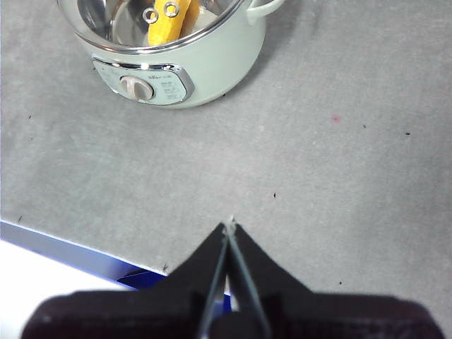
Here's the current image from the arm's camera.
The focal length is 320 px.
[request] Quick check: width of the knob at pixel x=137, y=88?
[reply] 3.8 cm
